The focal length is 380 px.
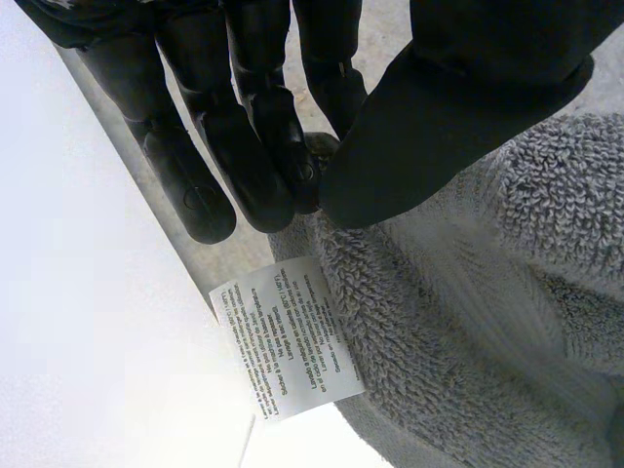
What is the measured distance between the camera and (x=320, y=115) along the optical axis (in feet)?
2.097

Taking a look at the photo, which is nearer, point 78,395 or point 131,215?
point 78,395

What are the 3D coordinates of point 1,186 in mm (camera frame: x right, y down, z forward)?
(-330, -54, 402)

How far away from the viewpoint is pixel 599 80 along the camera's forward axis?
615mm

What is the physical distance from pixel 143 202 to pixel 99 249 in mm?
179

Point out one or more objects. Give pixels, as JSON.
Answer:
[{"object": "care label", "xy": [288, 335]}]

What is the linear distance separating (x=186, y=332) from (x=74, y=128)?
353 mm

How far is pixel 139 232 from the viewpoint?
59.6cm

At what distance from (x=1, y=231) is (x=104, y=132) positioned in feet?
1.060

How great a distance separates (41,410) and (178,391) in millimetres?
178

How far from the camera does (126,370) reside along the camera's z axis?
0.427 metres

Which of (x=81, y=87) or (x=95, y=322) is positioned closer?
(x=95, y=322)

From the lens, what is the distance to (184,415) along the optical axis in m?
0.468

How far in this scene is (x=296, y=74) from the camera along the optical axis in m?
0.632

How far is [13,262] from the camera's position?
14.53 inches

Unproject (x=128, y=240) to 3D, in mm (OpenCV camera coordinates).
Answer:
(-272, 5, 561)

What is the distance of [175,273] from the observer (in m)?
0.634
